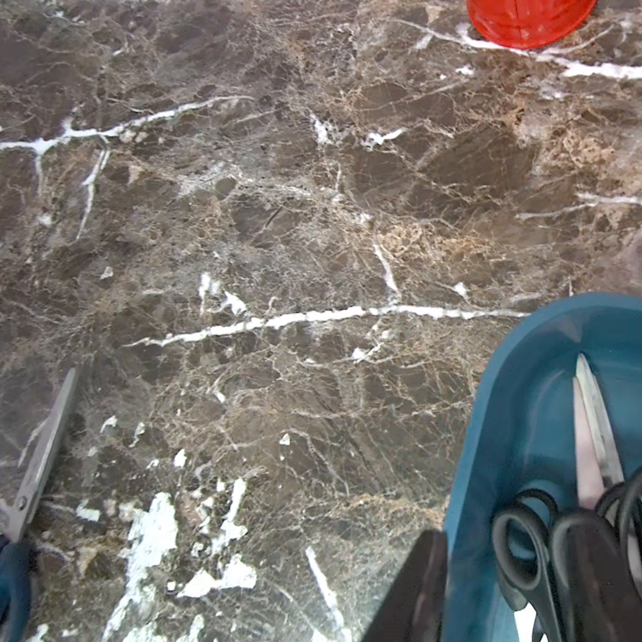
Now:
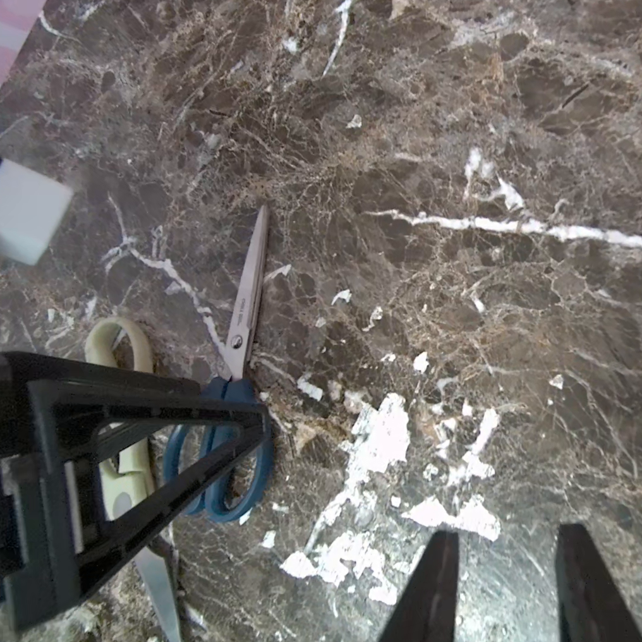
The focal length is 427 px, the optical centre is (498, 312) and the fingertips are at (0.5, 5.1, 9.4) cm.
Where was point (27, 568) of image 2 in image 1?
out of view
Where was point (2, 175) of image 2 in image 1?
out of view
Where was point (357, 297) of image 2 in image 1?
[122, 420]
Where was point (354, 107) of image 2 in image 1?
[105, 260]
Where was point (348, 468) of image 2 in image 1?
[128, 571]
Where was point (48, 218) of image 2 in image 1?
out of view
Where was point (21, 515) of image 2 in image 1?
out of view
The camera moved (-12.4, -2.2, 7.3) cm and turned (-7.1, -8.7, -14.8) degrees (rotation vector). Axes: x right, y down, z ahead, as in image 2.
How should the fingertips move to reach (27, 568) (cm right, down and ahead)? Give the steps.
In image 1: out of view, so can't triangulate
Depth by eye: about 12.0 cm
Right of the camera: about -13.3 cm
Down from the camera: about 6.8 cm
Offset = (right, down, depth) - fingertips = (-13.3, 6.8, 12.0) - (0.5, 5.1, 9.4) = (-13.8, 1.7, 2.6) cm
Between the fingers? no
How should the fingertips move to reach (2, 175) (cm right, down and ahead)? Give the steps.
In image 1: out of view, so can't triangulate
Depth by eye: about 14.4 cm
Right of the camera: about -16.8 cm
Down from the camera: about -4.3 cm
Offset = (right, down, depth) - fingertips = (-16.8, -4.3, 14.4) - (0.5, 5.1, 9.4) = (-17.3, -9.4, 5.0) cm
Between the fingers? no
